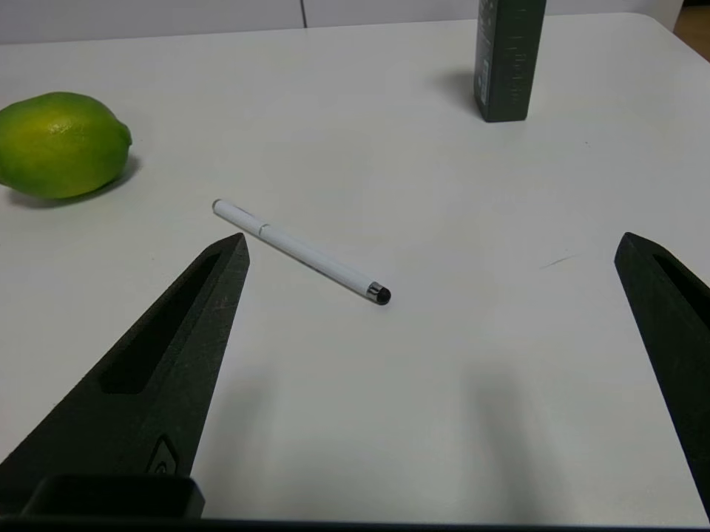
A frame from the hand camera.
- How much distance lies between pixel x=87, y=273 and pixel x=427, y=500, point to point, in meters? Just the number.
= 0.236
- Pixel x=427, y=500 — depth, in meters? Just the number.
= 0.188
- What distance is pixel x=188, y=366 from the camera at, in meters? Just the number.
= 0.099
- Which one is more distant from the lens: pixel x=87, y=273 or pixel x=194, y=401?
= pixel x=87, y=273
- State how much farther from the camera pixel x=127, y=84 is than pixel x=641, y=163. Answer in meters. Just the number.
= 0.172
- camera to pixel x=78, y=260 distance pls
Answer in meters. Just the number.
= 0.309
